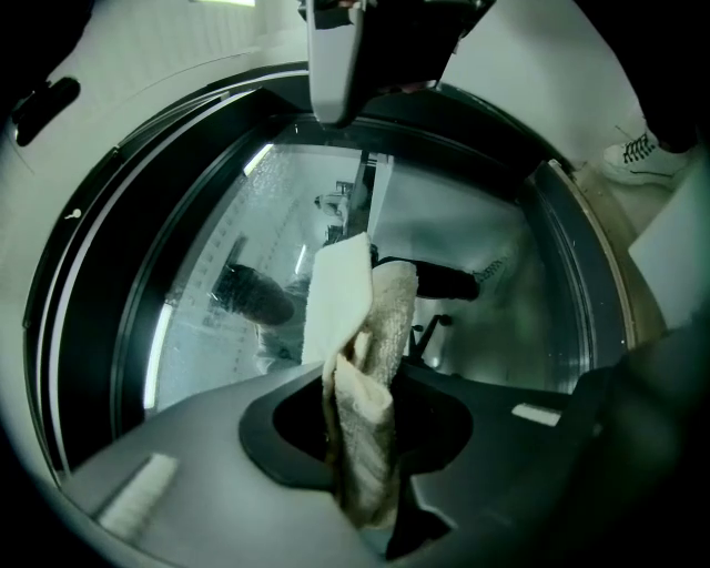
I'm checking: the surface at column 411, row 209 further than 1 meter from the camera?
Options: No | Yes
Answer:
No
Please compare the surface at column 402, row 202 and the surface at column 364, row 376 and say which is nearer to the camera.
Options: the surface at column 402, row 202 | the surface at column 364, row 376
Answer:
the surface at column 364, row 376
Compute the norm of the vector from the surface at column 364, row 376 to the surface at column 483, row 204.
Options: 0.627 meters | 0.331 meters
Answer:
0.627 meters
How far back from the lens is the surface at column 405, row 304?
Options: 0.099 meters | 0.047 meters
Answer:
0.099 meters
